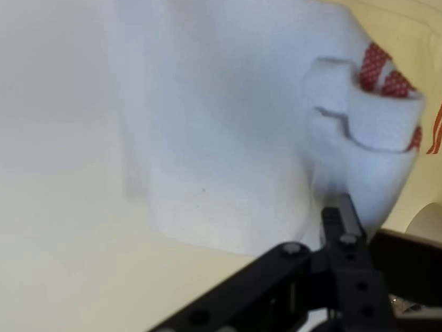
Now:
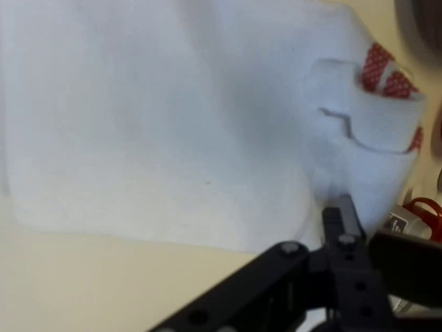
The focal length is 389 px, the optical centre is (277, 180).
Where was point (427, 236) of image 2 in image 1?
out of view
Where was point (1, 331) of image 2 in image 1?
[200, 283]
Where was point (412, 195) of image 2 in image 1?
out of view
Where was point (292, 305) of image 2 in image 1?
on the gripper
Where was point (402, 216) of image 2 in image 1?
out of view
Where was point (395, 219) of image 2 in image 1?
out of view
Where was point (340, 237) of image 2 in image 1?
on the gripper
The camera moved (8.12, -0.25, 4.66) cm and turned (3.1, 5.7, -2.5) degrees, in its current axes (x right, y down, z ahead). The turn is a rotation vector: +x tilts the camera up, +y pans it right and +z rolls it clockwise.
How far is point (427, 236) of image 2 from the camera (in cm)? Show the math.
Same point in image 1: out of view, so can't triangulate
Depth by eye ≈ 50.5 cm
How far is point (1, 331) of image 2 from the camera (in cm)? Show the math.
Same point in image 1: (200, 283)
Lens distortion: small
Without the rotation = (200, 283) rotated by (-3.1, -5.7, 2.5) degrees = (152, 304)
Parallax in x = 152 − 1 = 151 px
Pixels from centre = 152 − 277 = -125 px
Depth = (focal length × move right − pixels from centre × move ahead) / parallax = (389 × 8.12 − (-125) × 4.66) / 151 = (3158.68 − (-582.5)) / 151 = 3741.18 / 151 = 24.8 cm
